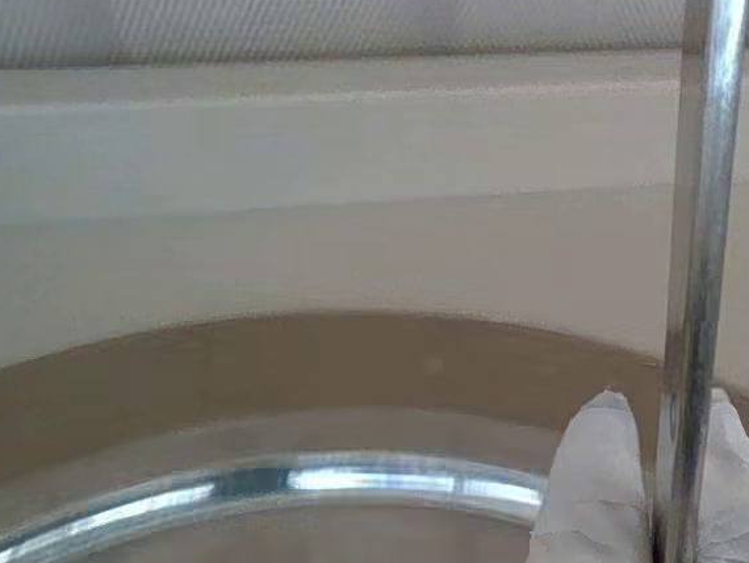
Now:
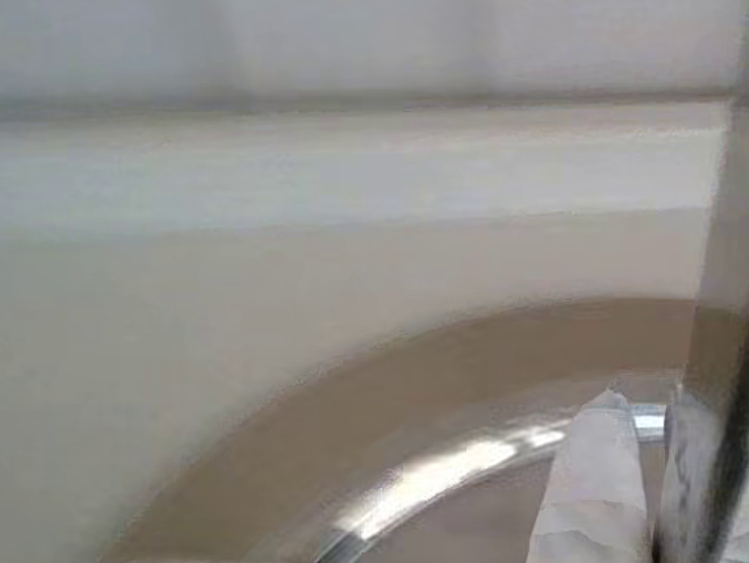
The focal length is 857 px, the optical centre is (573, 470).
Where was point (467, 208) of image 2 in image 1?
[166, 204]
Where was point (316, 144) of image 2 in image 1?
out of view
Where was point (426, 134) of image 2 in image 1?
[95, 107]
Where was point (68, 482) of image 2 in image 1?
out of view
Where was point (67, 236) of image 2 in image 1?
out of view
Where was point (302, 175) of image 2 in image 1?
out of view
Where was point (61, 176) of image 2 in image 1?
out of view
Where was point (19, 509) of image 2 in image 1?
out of view
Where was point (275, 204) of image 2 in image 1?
out of view
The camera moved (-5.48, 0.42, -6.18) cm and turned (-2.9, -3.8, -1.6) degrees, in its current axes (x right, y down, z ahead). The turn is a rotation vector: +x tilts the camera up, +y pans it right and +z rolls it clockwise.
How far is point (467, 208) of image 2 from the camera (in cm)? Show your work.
Match in image 1: (166, 204)
Lens distortion: small
Without the rotation = (166, 204) rotated by (2.9, 3.8, 1.6) degrees = (235, 154)
Parallax in x = 235 - 467 = -232 px
Pixels from centre = 235 - 573 = -338 px
Depth = (focal length * move right - pixels from centre * move ahead) / parallax = (857 * (-5.48) - (-338) * (-6.18)) / (-232) = (-4696.36 - 2088.84) / (-232) = -6785.2 / (-232) = 29.2 cm
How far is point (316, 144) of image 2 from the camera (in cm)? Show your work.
Match in image 1: out of view, so can't triangulate
Depth ~ 27.1 cm
